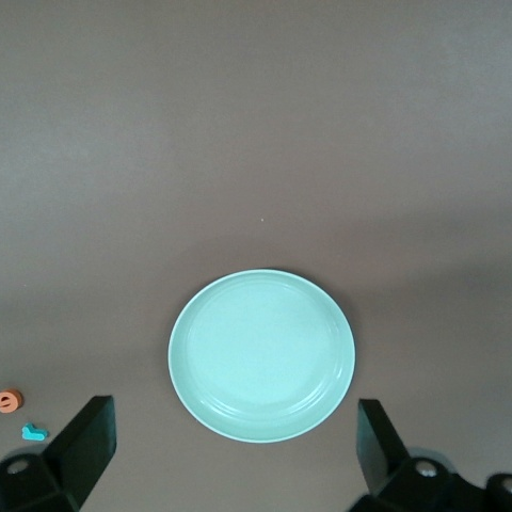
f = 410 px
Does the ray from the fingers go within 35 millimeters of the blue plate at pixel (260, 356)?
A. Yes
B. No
B

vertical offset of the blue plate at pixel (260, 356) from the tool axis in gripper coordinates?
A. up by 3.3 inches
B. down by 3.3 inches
B

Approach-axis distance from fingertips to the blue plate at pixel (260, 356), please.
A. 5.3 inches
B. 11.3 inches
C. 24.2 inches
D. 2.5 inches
B

